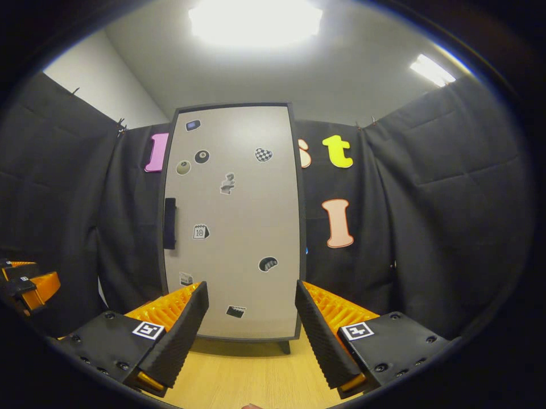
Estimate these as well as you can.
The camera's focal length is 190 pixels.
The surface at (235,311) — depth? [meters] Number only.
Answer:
0.400
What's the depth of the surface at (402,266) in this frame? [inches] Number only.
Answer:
27.4
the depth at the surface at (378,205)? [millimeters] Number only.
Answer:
912
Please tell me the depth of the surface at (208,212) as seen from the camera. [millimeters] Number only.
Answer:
431
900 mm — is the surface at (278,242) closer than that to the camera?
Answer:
yes
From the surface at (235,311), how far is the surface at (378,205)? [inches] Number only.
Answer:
36.3
